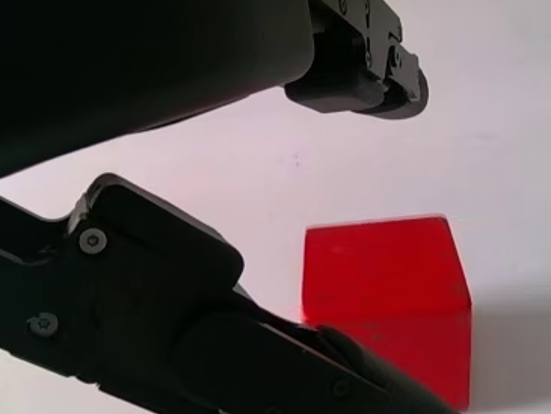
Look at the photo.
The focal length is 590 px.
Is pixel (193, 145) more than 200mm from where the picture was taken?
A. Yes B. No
A
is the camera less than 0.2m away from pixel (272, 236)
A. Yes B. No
B
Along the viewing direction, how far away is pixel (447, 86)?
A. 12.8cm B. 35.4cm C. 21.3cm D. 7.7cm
B
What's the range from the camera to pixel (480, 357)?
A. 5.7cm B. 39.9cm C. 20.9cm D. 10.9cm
C
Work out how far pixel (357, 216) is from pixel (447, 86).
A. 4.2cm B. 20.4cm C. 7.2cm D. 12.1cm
D
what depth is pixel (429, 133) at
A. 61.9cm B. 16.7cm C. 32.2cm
C
